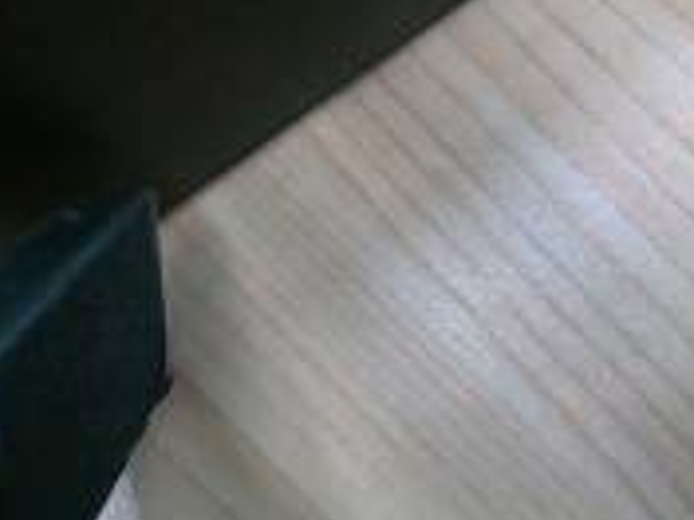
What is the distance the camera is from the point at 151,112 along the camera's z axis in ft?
0.309

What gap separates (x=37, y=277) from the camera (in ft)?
0.238

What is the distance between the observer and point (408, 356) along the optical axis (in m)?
0.104

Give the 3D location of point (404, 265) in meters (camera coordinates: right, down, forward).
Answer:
(0.007, 0.001, 0.109)

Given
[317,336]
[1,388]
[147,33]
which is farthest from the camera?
[317,336]

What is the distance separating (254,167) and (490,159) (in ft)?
0.104

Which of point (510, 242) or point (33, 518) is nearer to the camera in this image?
point (33, 518)

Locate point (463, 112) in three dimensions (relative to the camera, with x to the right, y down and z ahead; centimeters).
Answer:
(1.6, -2.1, 11.7)

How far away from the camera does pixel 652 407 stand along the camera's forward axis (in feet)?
0.324

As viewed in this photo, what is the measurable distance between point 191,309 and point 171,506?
2.3 cm

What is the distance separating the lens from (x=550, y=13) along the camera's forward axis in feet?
0.405

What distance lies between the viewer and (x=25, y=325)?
66 mm

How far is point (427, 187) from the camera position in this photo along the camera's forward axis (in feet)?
0.370

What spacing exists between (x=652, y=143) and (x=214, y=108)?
5.8cm

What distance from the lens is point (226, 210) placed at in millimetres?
113

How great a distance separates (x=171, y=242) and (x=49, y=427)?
4.5 centimetres

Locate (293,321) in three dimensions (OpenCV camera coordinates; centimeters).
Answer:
(-0.6, 0.7, 10.7)

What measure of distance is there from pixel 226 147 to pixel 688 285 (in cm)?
6.1

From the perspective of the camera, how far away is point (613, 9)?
12.3cm

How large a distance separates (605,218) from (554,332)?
0.057 feet

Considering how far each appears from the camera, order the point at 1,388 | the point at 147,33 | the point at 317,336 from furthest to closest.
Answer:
the point at 317,336 > the point at 147,33 > the point at 1,388

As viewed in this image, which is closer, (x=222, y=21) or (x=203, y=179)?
(x=222, y=21)

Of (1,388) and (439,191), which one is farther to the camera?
(439,191)
